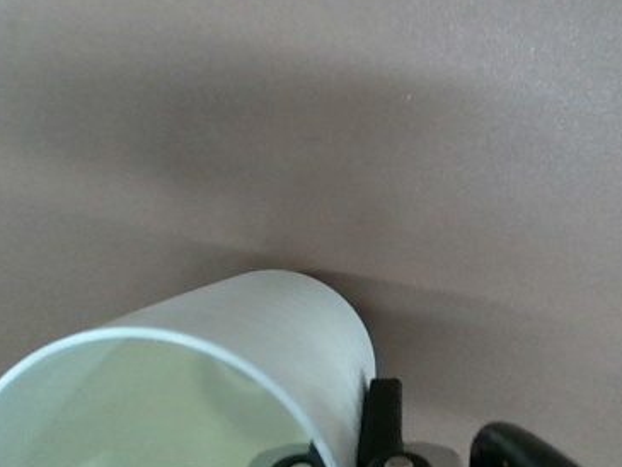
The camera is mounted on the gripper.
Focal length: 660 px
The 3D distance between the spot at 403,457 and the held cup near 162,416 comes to 0.086 meters.
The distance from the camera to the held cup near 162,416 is 0.188 meters.
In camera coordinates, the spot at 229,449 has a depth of 0.202 meters.
